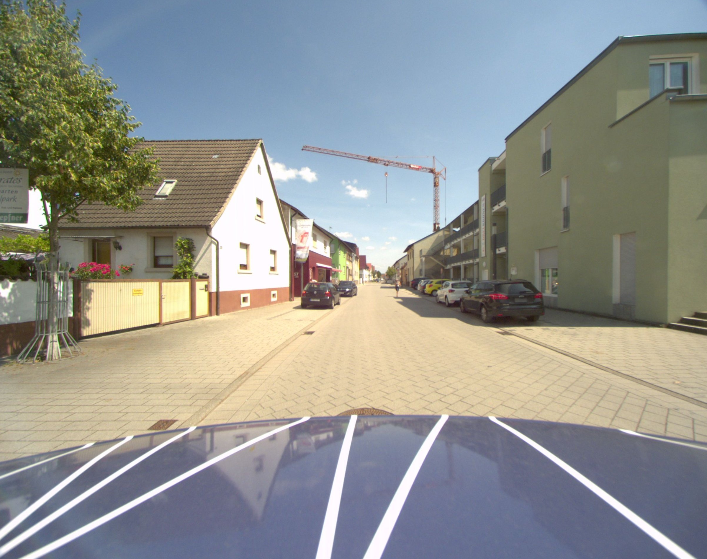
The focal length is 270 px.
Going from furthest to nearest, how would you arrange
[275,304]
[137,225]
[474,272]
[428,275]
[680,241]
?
[428,275], [474,272], [275,304], [137,225], [680,241]

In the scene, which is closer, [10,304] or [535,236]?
[10,304]

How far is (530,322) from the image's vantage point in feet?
30.1

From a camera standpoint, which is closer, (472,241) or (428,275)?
(472,241)

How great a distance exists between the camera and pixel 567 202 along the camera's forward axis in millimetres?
11578

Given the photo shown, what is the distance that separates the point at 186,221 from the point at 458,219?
33.3 m

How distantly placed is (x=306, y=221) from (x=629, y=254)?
19.1m

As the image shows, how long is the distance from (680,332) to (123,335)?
15290mm

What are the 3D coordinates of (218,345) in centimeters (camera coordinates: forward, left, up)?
(680, 342, -168)

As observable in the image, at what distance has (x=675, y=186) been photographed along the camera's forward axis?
7.29 metres

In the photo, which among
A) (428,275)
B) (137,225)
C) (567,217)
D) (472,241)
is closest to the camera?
(137,225)

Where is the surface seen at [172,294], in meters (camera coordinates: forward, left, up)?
(8.97, 6.02, -0.49)

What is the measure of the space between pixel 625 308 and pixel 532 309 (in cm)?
342

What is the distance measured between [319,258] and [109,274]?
679 inches

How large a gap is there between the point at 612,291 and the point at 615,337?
2.71 m

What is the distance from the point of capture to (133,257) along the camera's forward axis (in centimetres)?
1064

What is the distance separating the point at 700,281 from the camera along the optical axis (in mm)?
7231

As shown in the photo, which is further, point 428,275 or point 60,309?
point 428,275

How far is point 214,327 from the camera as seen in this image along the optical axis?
908 cm

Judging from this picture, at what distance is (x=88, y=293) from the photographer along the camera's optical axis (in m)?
6.63

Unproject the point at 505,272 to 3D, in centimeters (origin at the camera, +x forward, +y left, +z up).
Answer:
(1925, -1093, 48)

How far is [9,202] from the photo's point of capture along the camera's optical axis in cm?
486

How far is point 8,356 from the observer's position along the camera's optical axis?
5205mm
